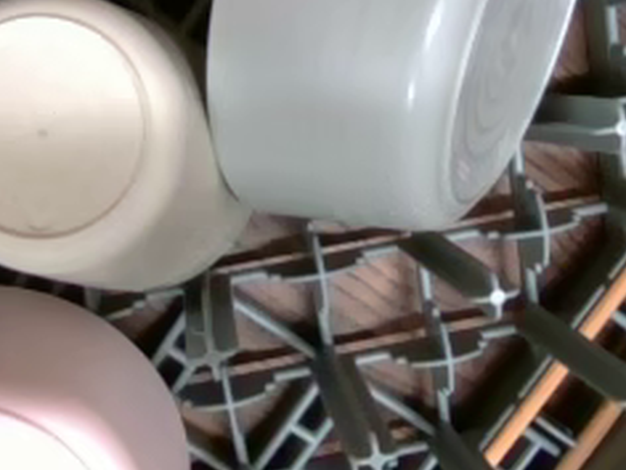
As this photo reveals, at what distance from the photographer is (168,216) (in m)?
0.185

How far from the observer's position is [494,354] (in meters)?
0.318

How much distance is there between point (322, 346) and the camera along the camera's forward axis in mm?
299

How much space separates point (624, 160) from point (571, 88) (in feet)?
0.100

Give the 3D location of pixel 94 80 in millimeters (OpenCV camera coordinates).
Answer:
(-43, -30, 170)

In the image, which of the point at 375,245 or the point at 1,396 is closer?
the point at 1,396

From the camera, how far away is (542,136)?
26.4 cm

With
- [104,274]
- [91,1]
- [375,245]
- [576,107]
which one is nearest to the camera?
[91,1]

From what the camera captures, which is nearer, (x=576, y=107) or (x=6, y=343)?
(x=6, y=343)

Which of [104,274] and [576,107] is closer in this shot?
[104,274]

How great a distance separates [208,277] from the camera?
0.279 meters

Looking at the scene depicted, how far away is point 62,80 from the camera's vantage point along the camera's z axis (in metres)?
0.169

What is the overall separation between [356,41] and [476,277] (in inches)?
4.42

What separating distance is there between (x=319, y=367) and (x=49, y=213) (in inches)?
5.55

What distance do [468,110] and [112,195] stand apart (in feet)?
0.249

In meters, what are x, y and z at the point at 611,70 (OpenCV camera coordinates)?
(0.098, -0.054, 0.292)

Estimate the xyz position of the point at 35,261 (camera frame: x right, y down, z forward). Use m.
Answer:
(-0.059, 0.006, 0.180)

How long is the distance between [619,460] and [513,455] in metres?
0.036

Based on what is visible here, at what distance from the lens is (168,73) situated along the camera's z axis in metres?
0.174

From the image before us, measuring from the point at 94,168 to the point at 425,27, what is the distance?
7.1 cm

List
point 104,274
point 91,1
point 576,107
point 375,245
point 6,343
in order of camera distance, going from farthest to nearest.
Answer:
point 375,245
point 576,107
point 6,343
point 104,274
point 91,1

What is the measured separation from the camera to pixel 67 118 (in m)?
0.171

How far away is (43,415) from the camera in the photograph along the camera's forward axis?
0.679ft
